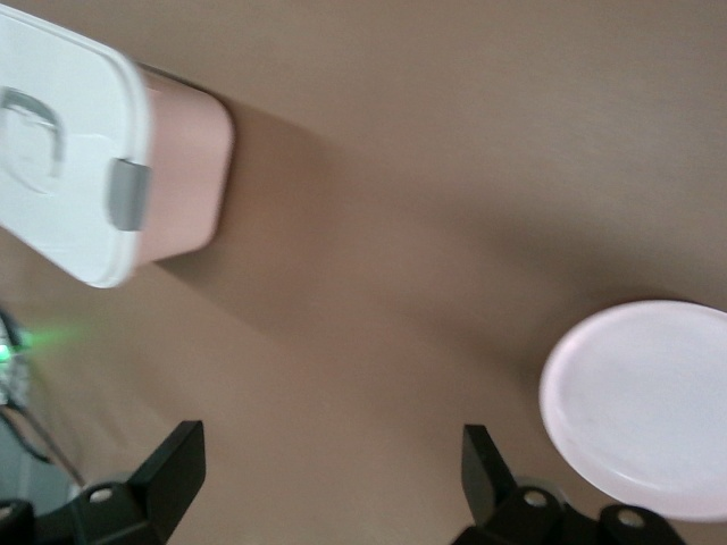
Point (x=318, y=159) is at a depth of 48.8 cm.
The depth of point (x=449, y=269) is 43.8 cm.
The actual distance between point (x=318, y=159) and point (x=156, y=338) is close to 40.6 cm.
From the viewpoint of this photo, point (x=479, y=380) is 44.1 cm away.
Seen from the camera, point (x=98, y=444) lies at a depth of 82.0 cm.
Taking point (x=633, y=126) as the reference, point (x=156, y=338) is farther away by 33.6 cm.
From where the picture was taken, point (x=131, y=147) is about 38.0 cm away.
